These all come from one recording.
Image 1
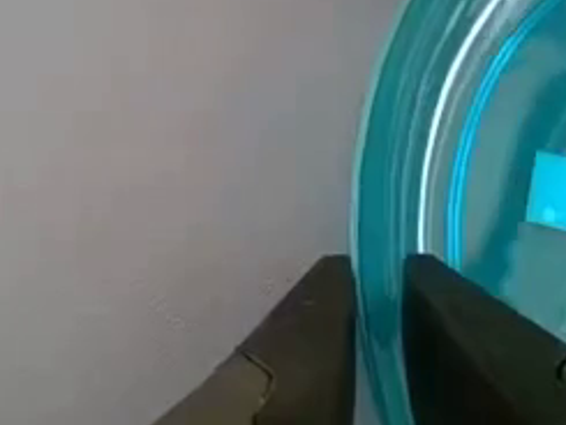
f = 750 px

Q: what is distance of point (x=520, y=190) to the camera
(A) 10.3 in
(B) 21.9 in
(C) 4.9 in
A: C
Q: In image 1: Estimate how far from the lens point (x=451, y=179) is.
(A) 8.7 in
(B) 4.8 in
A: B
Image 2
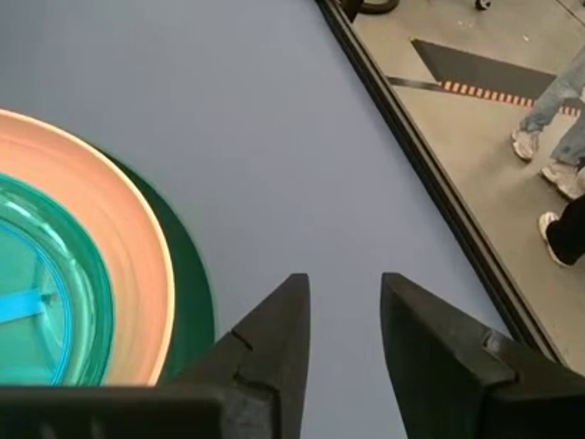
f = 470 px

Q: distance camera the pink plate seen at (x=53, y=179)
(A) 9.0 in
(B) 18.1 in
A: A
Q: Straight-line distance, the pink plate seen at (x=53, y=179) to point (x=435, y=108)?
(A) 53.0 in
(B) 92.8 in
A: B
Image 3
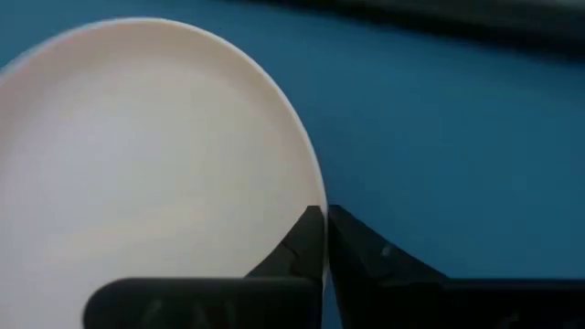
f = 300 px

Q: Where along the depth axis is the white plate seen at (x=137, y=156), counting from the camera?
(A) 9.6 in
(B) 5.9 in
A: B
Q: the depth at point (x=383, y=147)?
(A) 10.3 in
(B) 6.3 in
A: B
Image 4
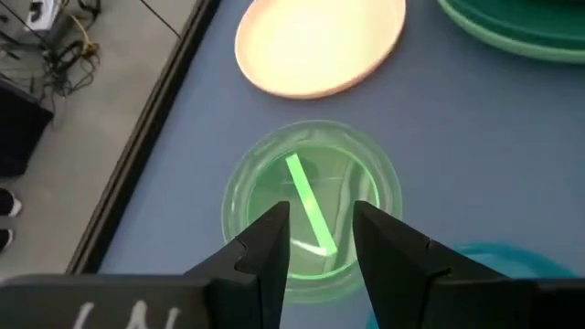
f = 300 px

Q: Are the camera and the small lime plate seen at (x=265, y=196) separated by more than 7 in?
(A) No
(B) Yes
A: B
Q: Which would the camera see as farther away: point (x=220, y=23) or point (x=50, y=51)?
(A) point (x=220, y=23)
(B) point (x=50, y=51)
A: B
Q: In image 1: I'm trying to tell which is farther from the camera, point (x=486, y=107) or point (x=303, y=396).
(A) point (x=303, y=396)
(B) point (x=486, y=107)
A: B
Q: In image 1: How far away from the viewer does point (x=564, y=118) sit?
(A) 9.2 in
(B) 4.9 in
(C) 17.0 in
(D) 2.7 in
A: B
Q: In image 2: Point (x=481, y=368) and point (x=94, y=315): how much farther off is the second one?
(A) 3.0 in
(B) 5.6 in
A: B
